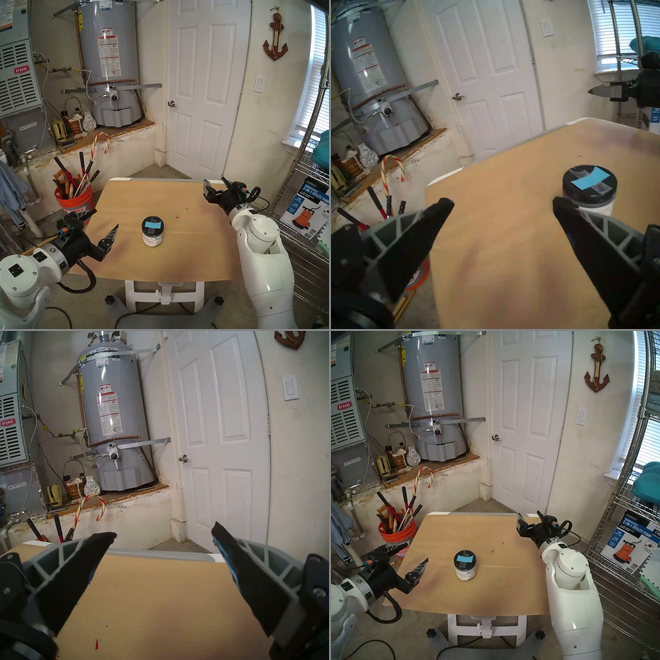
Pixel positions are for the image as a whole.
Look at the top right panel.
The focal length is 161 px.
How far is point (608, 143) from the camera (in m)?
0.42
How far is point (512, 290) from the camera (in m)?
0.19
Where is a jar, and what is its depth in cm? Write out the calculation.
Pixel: (589, 190)
Endpoints: (562, 181), (615, 193)
Apparent span = √((615 - 562)² + (193 - 181)²) = 54 px
Actual span ≈ 6.8 cm
Depth = focal length · actual span / apparent span = 161 · 6.8 / 54 = 20.3 cm
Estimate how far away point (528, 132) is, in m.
1.44
